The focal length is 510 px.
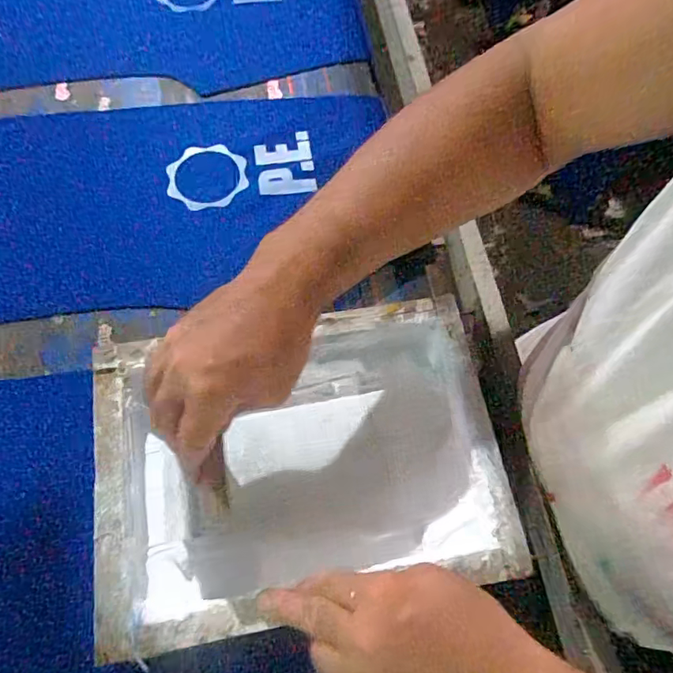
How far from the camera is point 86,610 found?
1.279 ft

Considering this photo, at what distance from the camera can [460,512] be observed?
0.408 metres

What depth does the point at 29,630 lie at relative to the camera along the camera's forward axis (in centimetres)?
38.2

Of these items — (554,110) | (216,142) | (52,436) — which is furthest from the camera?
(216,142)

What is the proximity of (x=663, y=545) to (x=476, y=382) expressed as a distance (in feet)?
0.583

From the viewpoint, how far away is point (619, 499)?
32.8 centimetres

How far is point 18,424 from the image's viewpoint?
452 millimetres

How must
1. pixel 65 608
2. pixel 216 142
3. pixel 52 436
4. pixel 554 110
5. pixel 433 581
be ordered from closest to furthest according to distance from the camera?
pixel 433 581, pixel 554 110, pixel 65 608, pixel 52 436, pixel 216 142

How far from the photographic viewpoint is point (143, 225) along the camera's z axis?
0.546 metres

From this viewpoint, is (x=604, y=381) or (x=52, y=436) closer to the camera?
(x=604, y=381)

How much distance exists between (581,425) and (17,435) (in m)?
0.473

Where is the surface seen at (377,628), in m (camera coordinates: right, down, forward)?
(0.023, 0.169, 0.286)

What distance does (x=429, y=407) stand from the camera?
18.11 inches

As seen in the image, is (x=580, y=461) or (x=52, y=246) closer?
(x=580, y=461)

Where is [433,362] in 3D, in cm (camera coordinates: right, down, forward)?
(8.8, 2.5, 47.4)

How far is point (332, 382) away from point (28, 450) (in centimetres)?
28.8

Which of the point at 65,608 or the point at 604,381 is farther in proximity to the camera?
the point at 65,608

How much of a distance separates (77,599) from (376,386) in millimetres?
312

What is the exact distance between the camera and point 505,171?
365 millimetres

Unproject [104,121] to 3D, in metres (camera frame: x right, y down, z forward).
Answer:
(-0.263, -0.242, 0.572)

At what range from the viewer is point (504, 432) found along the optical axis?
1.537 feet

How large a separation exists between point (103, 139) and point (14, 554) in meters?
0.425

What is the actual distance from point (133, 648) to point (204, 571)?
0.071 metres
